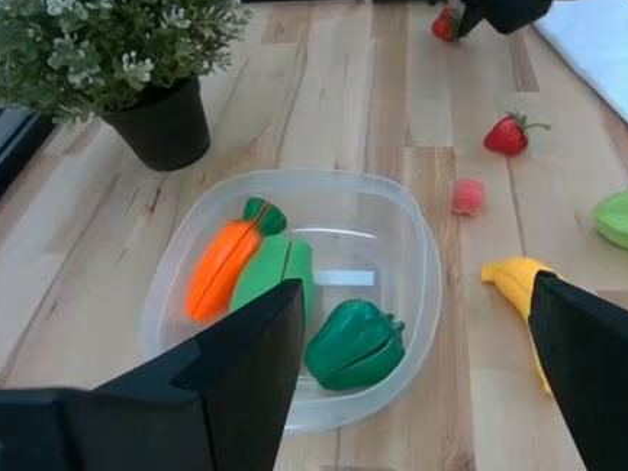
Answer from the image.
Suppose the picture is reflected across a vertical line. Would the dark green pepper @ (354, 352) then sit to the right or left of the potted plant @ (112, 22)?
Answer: left
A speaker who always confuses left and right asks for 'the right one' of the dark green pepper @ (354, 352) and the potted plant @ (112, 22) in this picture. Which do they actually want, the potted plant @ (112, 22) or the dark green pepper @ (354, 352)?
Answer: the potted plant
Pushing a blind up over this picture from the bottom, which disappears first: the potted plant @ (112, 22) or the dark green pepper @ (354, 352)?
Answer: the dark green pepper
